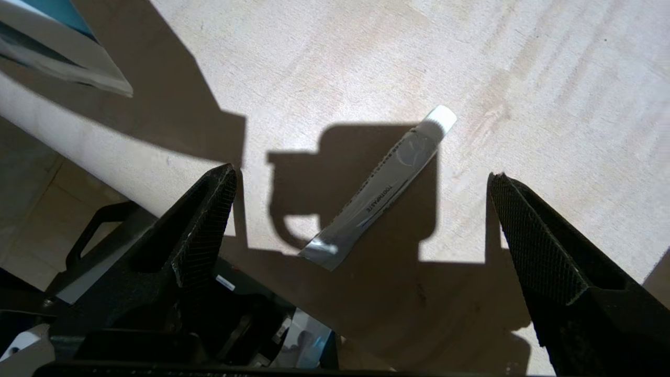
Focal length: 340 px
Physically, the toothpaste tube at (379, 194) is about 77 mm in length.
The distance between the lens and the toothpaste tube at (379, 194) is 118 mm.
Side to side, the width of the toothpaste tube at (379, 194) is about 13 mm.
